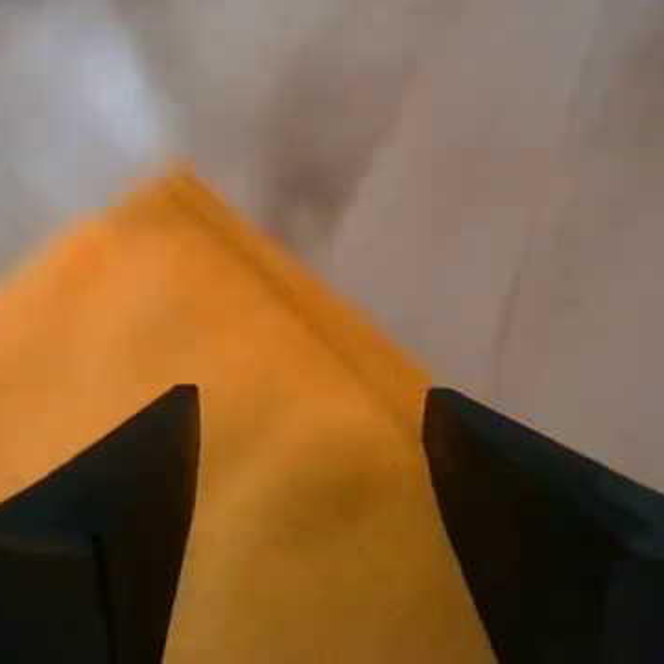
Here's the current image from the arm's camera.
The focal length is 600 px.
Approach-axis distance from fingertips to the orange cloth at [157, 301], please.
[A] 0.097 m
[B] 0.038 m
[C] 0.061 m
=> C
Is the gripper lined up with the orange cloth at [157, 301] to within 0.02 m?
[A] Yes
[B] No
=> B
